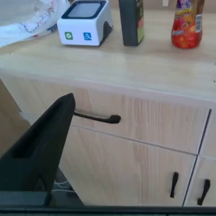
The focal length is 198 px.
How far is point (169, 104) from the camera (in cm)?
32.4
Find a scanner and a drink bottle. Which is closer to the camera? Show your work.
Scanner: at (85, 22), depth ≈ 42.0 cm
Drink bottle: at (187, 22), depth ≈ 37.5 cm
Depths: 37.5 < 42.0
Closer to the camera: drink bottle
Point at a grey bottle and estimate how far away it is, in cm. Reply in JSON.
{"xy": [131, 21], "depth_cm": 40.5}
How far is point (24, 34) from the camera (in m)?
0.491
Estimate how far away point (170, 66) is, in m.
0.380
